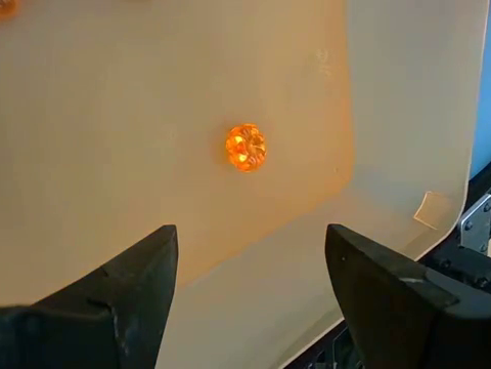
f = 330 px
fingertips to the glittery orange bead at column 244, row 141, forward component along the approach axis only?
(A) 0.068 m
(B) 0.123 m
A
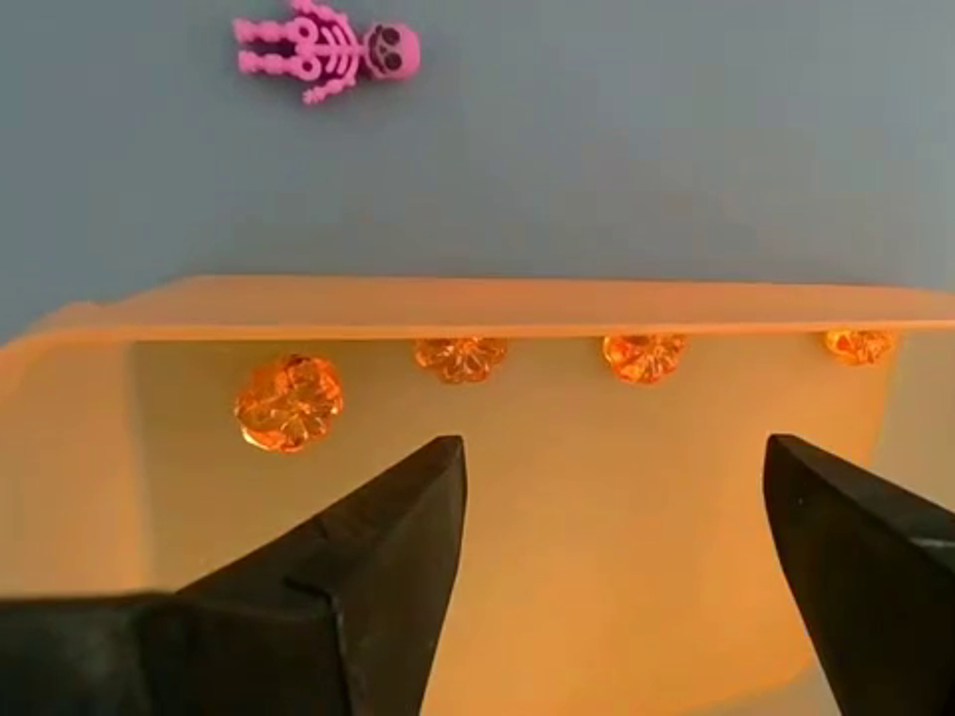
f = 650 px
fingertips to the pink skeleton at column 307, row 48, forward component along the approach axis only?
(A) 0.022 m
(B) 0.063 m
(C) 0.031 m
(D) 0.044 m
D
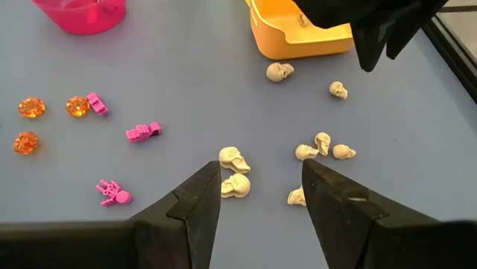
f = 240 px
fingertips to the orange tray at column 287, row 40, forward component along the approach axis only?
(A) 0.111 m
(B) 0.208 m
B
